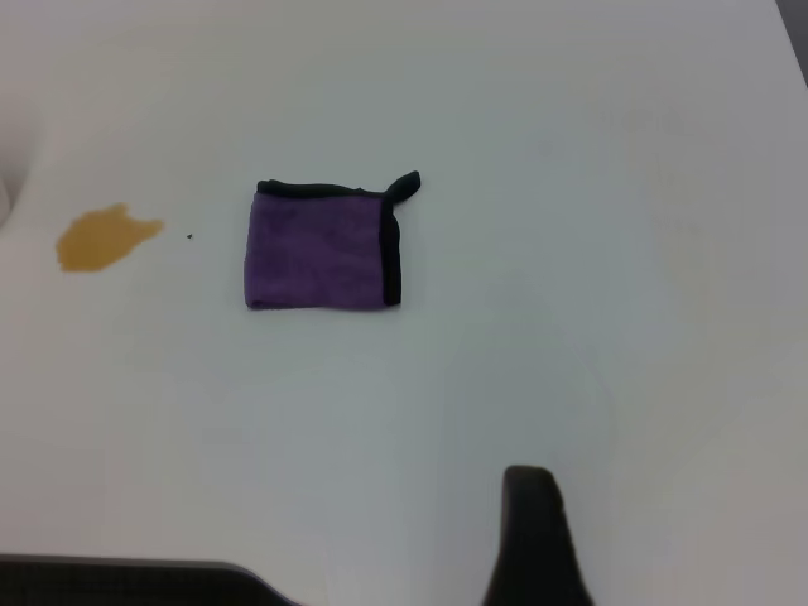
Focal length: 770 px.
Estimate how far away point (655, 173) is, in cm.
62.2
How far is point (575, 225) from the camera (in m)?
0.595
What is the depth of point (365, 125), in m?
0.653
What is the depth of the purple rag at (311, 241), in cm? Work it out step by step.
Physical size ~ 11.2 cm
Edge pixels: (248, 241), (398, 241)
Size in pixels = 398 - 248 = 150 px
Distance = focal length * physical size / size in pixels = 770 * 11.2 / 150 = 57.5 cm
